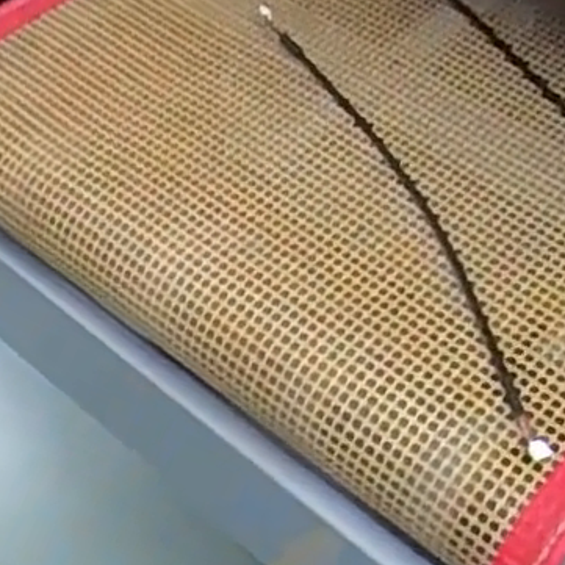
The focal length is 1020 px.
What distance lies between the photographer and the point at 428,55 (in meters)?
0.521

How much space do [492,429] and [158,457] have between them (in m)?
0.236

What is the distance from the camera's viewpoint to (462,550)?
36.5cm

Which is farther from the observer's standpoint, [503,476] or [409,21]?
[409,21]

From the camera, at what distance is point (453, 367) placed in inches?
15.49

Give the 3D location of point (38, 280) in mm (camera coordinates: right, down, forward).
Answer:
(-120, 0, 515)

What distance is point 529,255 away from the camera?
42.9 cm

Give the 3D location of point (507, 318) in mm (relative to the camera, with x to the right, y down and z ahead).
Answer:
(91, 14, 407)

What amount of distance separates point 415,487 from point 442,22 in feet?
0.876

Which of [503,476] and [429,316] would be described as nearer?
[503,476]

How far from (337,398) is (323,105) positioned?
171 mm

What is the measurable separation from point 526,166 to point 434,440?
6.05 inches

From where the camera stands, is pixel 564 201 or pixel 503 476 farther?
pixel 564 201

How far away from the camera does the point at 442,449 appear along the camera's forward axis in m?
0.373

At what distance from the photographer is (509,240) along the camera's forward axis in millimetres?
437

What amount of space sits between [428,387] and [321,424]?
0.044 metres

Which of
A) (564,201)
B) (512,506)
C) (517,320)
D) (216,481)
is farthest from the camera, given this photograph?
(216,481)

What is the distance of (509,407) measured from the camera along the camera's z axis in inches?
14.93

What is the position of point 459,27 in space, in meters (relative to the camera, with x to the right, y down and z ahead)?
(0.092, -0.132, 0.532)

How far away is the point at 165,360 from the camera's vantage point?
0.471 meters

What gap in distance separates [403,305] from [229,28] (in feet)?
0.663

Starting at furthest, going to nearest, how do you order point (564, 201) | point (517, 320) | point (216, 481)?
point (216, 481) > point (564, 201) > point (517, 320)

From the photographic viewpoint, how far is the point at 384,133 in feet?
1.597
